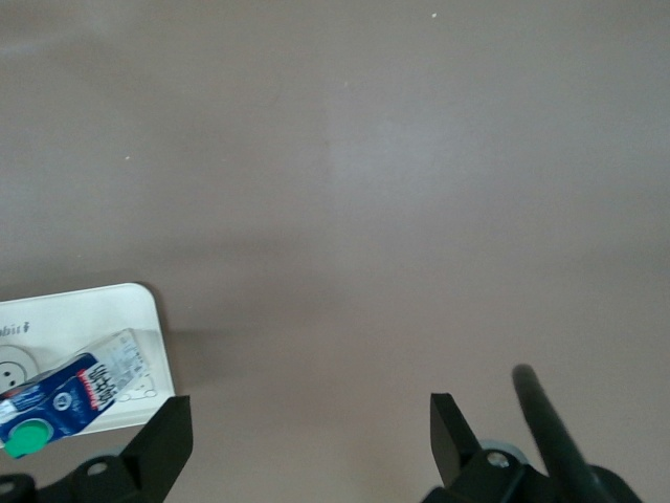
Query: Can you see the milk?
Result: yes
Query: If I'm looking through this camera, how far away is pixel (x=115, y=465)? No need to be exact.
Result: about 4 in
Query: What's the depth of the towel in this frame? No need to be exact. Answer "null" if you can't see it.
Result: null
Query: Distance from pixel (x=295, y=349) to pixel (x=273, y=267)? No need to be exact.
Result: about 5 in
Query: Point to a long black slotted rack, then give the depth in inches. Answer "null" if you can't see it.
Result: null
